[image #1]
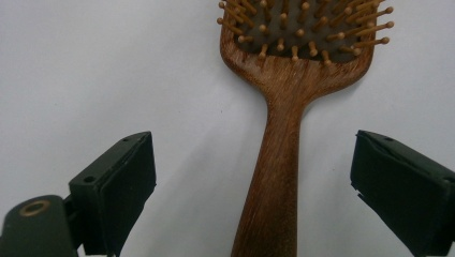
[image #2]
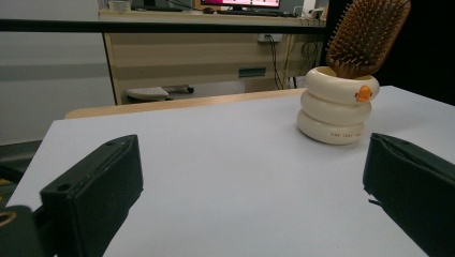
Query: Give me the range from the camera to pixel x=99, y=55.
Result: 121.1 cm.
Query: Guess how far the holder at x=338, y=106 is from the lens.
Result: 32.0 cm.
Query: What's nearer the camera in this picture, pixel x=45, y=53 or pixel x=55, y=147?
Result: Pixel x=55, y=147.
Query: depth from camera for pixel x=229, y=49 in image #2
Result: 151.0 cm.
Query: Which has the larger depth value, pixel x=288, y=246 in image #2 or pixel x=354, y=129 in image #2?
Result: Pixel x=354, y=129 in image #2.
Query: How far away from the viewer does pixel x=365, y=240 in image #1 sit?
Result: 11.5 cm.
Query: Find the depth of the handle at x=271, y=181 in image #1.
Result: 10.9 cm.
